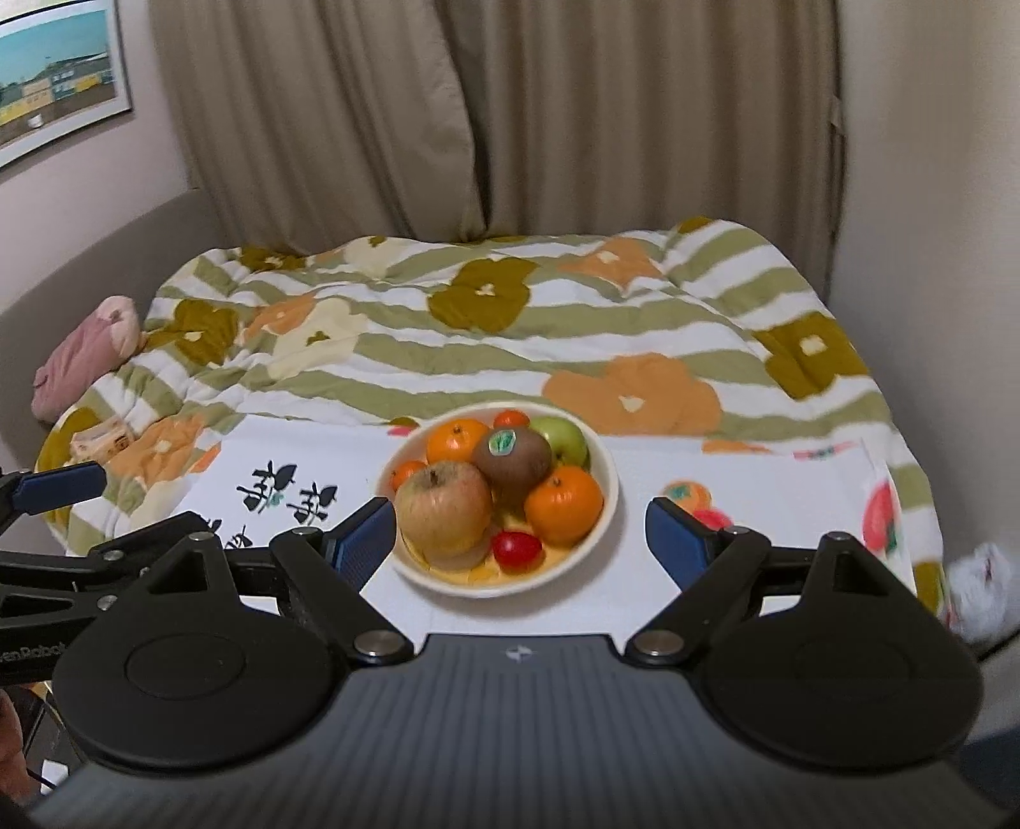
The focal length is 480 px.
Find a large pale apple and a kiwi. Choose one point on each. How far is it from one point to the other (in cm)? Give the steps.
Large pale apple: at (444, 505), depth ≈ 31.7 cm
Kiwi: at (515, 458), depth ≈ 33.4 cm
Difference across the image ≈ 5.7 cm
Depth difference = 33.4 - 31.7 = 1.7 cm
Total distance = √(difference across the image² + depth difference²) = √(5.7² + 1.7²) = 5.9 cm
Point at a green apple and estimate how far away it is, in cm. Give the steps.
Location: (568, 444)
Edge pixels: (546, 416), (582, 466)
Apparent size = √((582 - 546)² + (466 - 416)²) = 62 px
True size ≈ 5.0 cm
Depth = focal length × true size / apparent size = 480 × 5.0 / 62 = 38.7 cm
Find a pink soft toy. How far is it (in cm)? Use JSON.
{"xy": [108, 338], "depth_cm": 84.6}
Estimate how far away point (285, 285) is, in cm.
130.2
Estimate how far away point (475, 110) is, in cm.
111.3
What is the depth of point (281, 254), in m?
1.547
